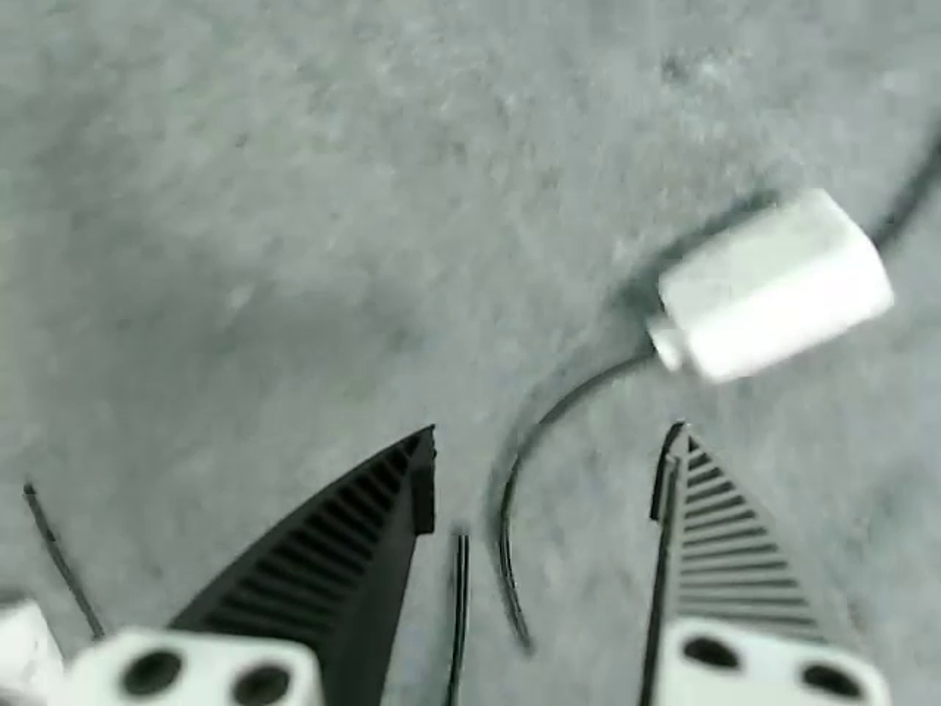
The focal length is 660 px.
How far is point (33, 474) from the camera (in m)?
0.26
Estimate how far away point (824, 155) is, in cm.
17.8
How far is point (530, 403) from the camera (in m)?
0.21
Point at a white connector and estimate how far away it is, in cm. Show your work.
Pixel: (772, 287)
Edges: (731, 230), (793, 353)
Apparent span = √((793 - 731)² + (353 - 230)²) = 138 px
True span ≈ 3.8 cm
Depth = focal length · true span / apparent span = 660 · 3.8 / 138 = 18.2 cm
